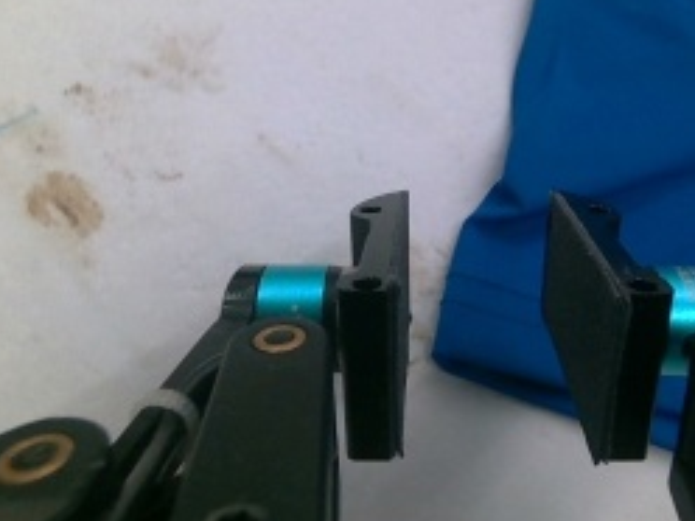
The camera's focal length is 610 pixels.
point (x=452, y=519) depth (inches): 4
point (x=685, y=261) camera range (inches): 5
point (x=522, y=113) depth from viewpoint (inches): 6
